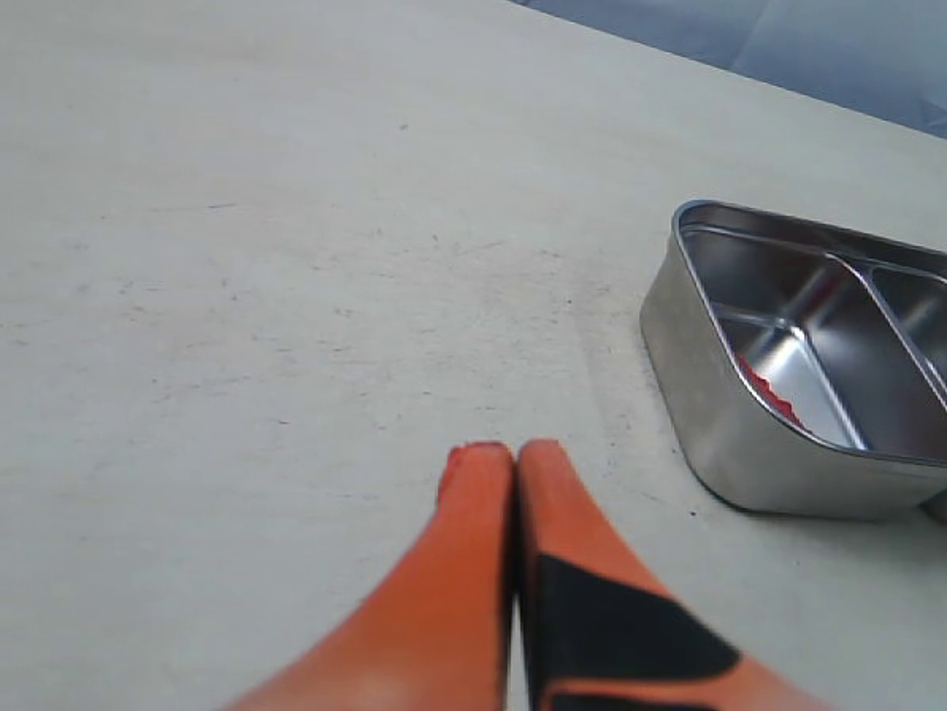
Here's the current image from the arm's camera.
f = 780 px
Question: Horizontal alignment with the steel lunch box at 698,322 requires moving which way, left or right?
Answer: right

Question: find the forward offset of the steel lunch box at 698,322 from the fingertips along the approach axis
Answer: 0.193m

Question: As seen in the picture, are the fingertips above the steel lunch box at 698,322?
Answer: no

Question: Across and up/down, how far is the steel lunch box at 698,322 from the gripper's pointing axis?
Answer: right: 0.077m and down: 0.051m

